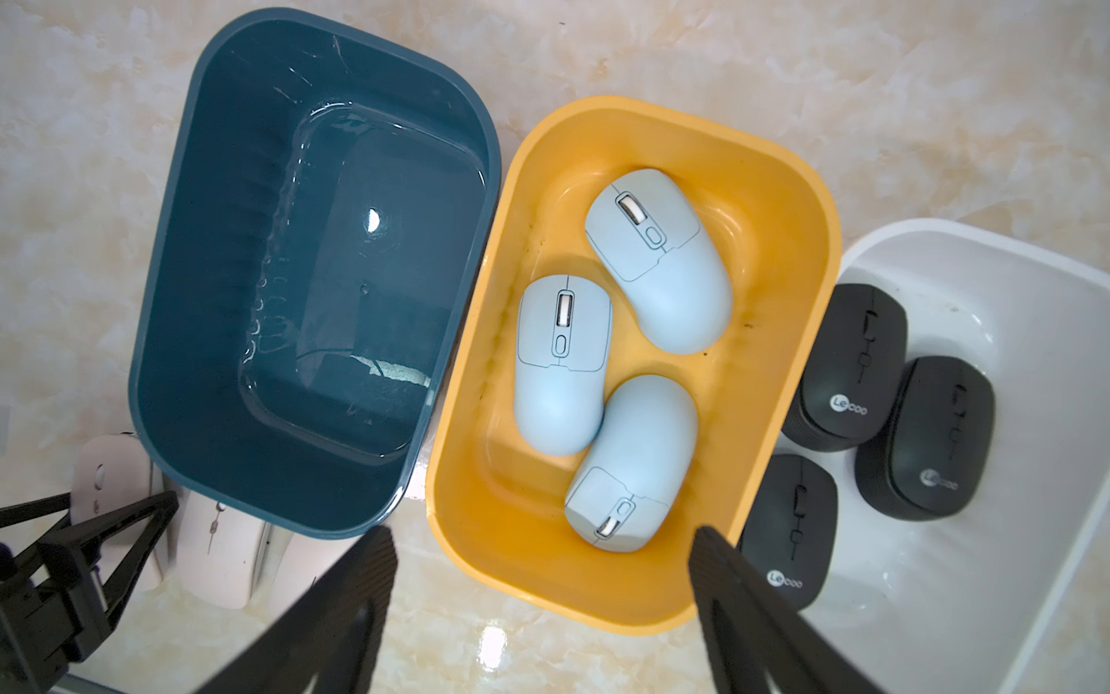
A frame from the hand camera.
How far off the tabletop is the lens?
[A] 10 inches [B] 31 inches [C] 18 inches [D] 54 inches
A
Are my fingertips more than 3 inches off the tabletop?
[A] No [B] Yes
B
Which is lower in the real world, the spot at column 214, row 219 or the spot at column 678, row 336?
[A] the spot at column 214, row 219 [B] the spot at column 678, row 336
B
